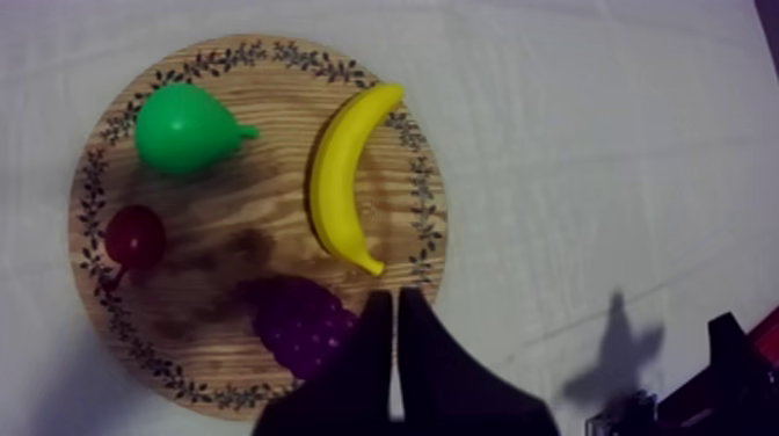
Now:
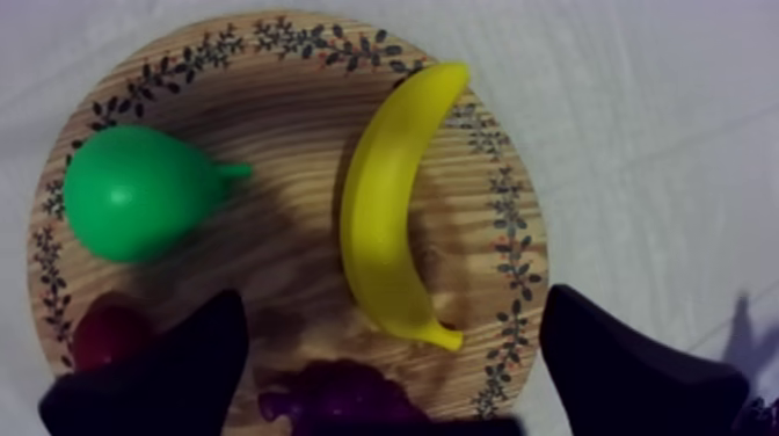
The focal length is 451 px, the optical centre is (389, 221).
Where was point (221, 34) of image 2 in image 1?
[252, 45]
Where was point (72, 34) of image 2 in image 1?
[143, 22]
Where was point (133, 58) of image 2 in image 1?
[191, 48]
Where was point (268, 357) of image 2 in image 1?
[246, 267]
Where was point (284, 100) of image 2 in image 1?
[285, 94]
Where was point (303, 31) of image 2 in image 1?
[304, 53]
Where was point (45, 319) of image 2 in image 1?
[79, 217]
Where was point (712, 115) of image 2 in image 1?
[588, 147]
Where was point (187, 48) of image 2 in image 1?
[228, 49]
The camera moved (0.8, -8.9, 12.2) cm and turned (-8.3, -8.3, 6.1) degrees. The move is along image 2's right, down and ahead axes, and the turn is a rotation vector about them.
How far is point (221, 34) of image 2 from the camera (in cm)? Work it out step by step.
Same point in image 1: (252, 45)
Lens distortion: too large to triangulate
Depth by eye ~ 23.0 cm
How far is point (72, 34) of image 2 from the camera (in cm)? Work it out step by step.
Same point in image 1: (143, 22)
Lens distortion: too large to triangulate
Depth by eye ~ 22.2 cm
